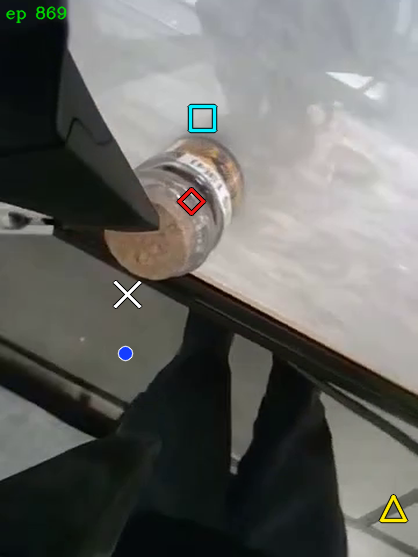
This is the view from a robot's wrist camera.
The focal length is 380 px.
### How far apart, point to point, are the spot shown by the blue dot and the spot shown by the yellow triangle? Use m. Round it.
1.10

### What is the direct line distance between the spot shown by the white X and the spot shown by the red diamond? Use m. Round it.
1.08

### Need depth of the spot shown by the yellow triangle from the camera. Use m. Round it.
1.27

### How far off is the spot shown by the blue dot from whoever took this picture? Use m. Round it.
1.34

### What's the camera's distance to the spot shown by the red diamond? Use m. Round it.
0.14

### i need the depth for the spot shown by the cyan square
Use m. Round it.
0.16

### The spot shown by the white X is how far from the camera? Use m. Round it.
1.18

